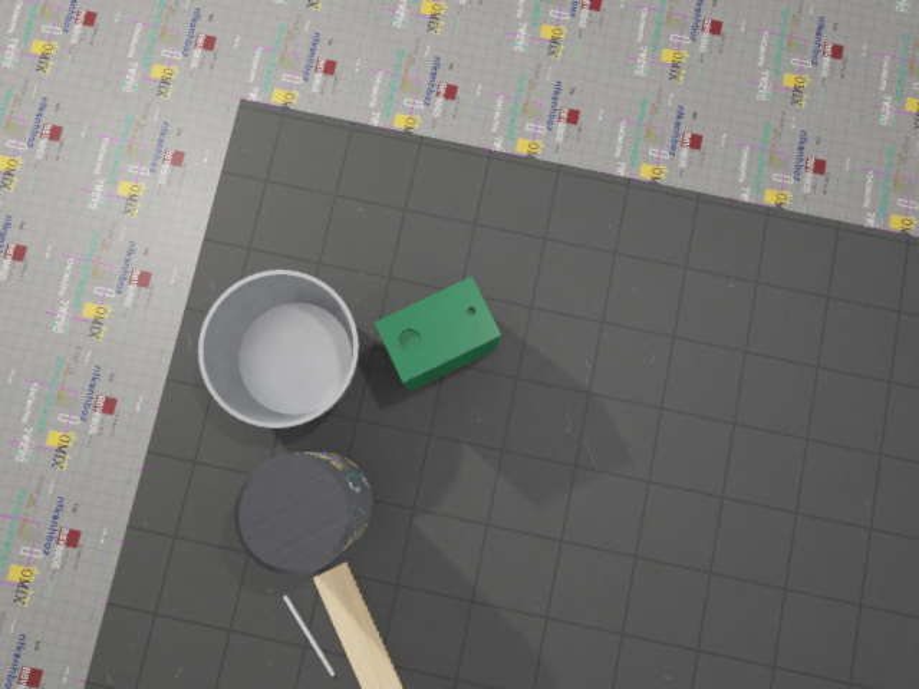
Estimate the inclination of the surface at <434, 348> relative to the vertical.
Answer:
90°
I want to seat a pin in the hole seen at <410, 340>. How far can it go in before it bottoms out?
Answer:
4 millimetres
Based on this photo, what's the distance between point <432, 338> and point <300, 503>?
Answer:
137 millimetres
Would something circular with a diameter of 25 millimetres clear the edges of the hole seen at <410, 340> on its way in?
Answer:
no
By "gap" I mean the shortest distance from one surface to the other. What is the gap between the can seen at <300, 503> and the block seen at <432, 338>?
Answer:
68 millimetres
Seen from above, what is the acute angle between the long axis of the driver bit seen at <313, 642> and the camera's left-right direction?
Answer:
56°
